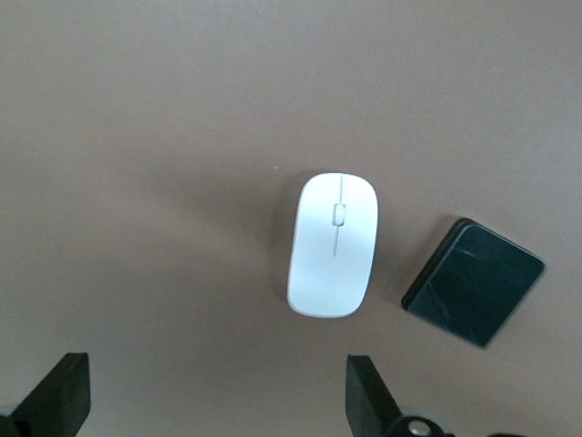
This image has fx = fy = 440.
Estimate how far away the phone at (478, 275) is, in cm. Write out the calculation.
Physical size ~ 8.1 cm
Opposite edges: (442, 328), (505, 239)
Size in pixels = sqrt((505 - 442)**2 + (328 - 239)**2) = 109 px
Distance from the camera = focal length * physical size / size in pixels = 440 * 8.1 / 109 = 32.7 cm
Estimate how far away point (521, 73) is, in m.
0.29
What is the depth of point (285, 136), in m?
0.31
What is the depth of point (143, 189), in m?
0.32
